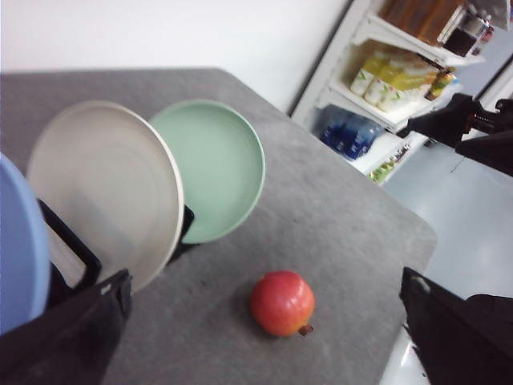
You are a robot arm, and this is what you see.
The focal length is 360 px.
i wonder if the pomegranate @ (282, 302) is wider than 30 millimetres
yes

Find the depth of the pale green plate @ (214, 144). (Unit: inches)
21.1 inches

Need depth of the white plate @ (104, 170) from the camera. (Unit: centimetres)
40.9 centimetres

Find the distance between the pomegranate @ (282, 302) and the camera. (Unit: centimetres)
44.7 centimetres

